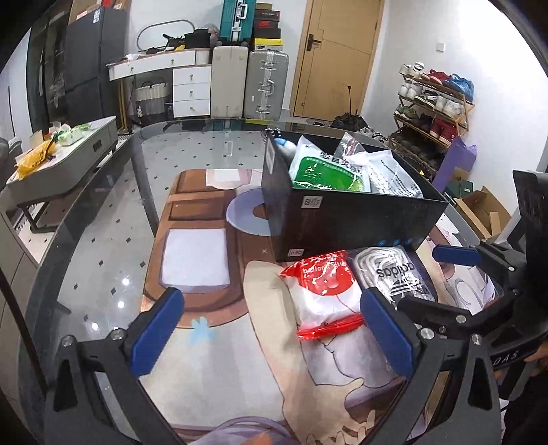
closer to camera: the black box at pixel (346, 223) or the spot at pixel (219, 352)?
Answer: The spot at pixel (219, 352) is nearer the lens.
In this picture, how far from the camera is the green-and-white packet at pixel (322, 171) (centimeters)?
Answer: Approximately 17.7 cm.
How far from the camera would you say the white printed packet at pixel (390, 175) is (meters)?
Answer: Estimated at 0.200 m.
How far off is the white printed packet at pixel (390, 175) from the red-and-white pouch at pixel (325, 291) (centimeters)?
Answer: Somewhere around 15.0 cm.
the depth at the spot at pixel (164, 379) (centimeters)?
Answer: Maybe 9.4 cm.
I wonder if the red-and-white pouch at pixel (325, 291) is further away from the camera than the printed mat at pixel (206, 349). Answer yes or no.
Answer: Yes
